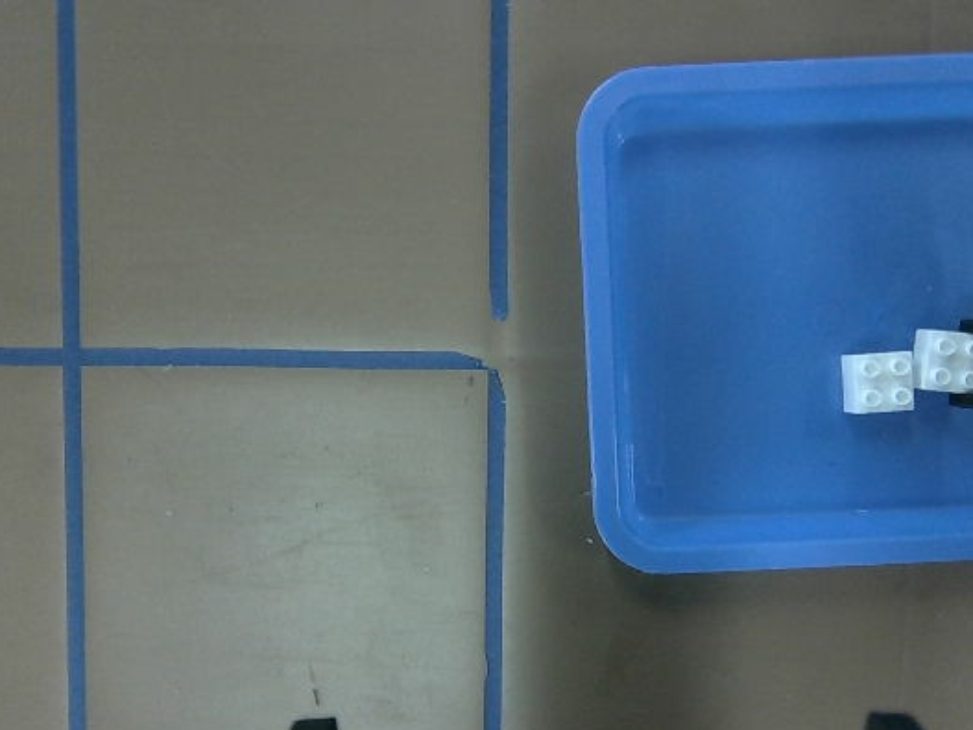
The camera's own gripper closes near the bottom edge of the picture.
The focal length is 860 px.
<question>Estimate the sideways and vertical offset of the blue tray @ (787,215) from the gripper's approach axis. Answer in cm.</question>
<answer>Right: 12.3 centimeters, up: 13.4 centimeters.</answer>
